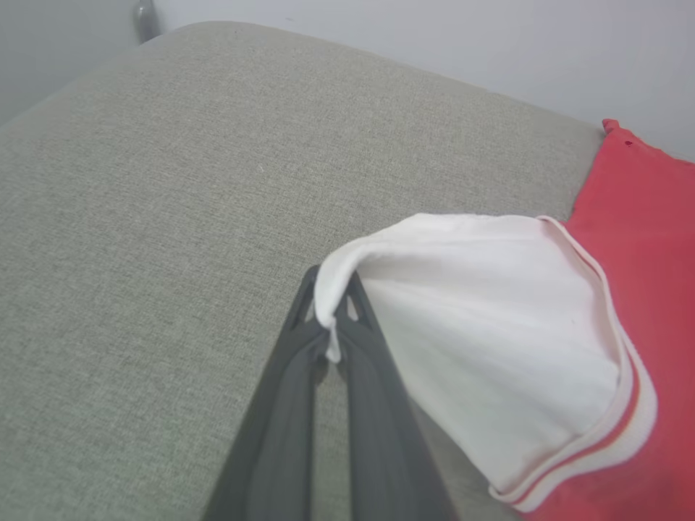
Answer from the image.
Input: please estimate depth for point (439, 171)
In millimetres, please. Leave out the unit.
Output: 256
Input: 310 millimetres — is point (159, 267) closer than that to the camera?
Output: yes
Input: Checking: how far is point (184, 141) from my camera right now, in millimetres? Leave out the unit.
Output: 239
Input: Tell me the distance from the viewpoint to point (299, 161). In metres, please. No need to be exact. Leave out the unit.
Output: 0.24
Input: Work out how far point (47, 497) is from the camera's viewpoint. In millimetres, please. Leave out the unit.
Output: 131
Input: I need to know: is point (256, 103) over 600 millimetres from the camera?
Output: no
